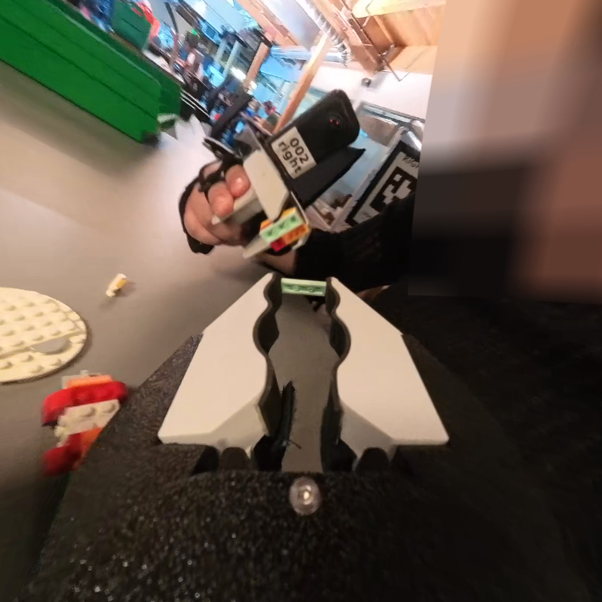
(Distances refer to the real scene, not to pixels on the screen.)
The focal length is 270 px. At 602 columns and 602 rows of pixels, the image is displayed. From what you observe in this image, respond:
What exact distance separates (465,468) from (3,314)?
0.212 metres

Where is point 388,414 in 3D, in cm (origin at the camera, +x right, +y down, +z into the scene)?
(2.2, 2.9, 6.7)

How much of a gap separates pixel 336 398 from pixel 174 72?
4.805 meters

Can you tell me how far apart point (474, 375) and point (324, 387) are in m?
0.132

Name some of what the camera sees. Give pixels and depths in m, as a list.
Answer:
- white round studded plate (21,337): 0.138 m
- thin light-green plate (303,286): 0.140 m
- grey table (84,211): 0.256 m

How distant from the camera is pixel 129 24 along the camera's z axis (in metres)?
2.919

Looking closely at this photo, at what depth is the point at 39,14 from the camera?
377 millimetres

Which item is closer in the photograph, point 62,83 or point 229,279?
point 229,279

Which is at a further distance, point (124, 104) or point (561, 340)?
point (124, 104)

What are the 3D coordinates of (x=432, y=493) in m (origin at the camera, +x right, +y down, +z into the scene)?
(0.024, 0.036, 0.049)

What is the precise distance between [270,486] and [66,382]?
0.141 metres

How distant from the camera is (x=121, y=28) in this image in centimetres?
290.7

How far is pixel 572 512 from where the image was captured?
0.164 meters

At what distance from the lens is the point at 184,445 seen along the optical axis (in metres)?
0.060

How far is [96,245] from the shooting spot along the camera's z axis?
0.231 m

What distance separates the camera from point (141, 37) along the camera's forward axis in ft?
9.869

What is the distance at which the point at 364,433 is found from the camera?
66 millimetres

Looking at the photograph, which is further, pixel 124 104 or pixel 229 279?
pixel 124 104
